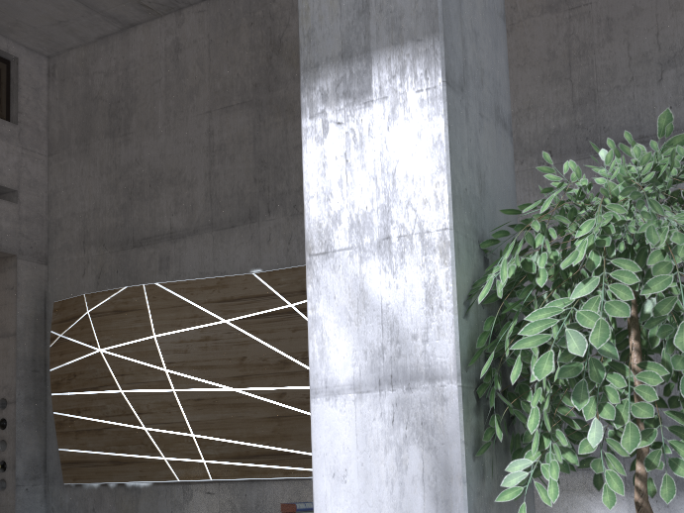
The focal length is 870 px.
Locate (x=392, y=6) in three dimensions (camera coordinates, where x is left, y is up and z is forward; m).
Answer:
(-0.13, 0.61, 2.23)

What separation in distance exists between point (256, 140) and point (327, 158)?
4581 millimetres

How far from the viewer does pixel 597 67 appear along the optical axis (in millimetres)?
5509

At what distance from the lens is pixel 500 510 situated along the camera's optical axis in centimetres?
207

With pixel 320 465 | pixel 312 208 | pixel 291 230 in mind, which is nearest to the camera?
pixel 320 465

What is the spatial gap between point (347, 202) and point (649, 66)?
3.78m

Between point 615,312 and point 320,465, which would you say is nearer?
point 615,312

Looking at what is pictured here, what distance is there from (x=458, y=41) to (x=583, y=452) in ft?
3.52

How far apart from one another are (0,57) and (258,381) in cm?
380

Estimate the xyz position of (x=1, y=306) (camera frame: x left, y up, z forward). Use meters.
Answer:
(2.88, -0.43, 7.39)

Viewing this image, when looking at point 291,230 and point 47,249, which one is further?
point 47,249

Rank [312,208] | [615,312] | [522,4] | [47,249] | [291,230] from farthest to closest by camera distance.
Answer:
[47,249], [291,230], [522,4], [312,208], [615,312]

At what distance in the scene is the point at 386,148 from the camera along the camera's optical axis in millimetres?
2168

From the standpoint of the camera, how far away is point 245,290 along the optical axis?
6452mm

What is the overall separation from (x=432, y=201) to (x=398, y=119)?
0.76 feet

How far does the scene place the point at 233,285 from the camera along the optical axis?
650 centimetres

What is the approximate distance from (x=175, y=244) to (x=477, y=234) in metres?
5.07

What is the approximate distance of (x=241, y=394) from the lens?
6.28 metres

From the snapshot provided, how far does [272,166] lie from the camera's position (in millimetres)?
6627

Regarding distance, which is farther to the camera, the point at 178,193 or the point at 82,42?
the point at 82,42

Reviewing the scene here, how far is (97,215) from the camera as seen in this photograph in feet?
24.5

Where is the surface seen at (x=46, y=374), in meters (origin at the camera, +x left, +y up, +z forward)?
(2.55, -1.02, 7.44)

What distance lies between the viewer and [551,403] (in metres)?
2.07
